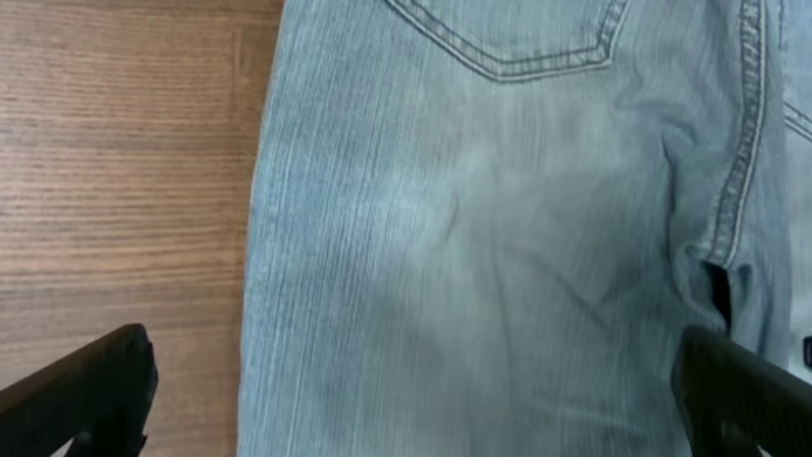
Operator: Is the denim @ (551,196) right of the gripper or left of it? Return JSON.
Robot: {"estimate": "right"}
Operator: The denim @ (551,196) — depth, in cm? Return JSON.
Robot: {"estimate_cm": 25}
